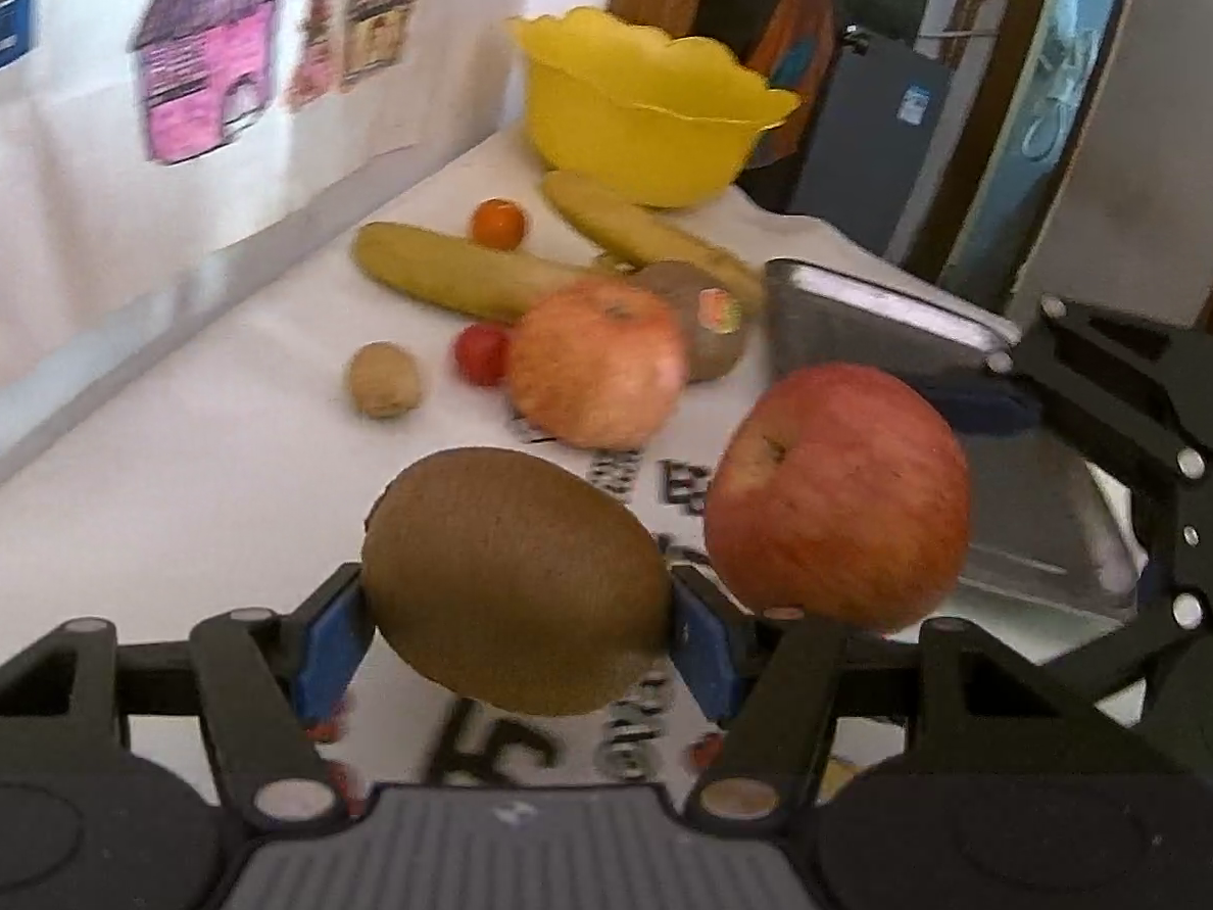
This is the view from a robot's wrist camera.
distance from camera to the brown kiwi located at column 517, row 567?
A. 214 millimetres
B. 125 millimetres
B.
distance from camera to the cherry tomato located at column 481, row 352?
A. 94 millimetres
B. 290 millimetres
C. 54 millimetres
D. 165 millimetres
B.
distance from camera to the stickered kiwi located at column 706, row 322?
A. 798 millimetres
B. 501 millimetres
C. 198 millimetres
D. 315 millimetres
D.
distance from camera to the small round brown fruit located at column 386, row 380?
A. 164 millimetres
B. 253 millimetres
B.
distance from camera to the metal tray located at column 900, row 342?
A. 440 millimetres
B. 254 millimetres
A.
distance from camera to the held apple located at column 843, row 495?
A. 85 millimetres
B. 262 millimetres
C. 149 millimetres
C.
